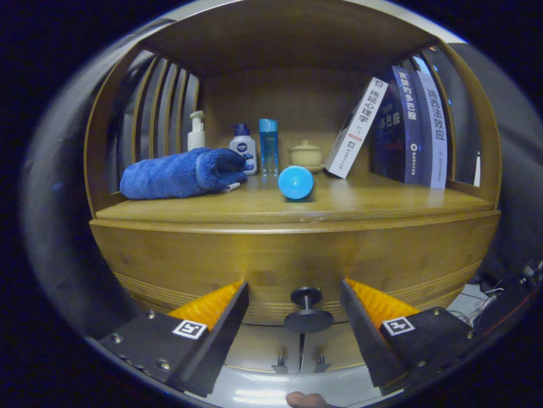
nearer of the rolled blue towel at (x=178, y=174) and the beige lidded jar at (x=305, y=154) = the rolled blue towel
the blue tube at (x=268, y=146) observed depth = 38 cm
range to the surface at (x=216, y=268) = 14 cm
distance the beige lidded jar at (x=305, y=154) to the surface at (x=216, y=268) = 30 cm
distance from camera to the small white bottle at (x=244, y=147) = 39 cm
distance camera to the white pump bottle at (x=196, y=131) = 36 cm
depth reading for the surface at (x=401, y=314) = 7 cm
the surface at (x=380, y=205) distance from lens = 14 cm
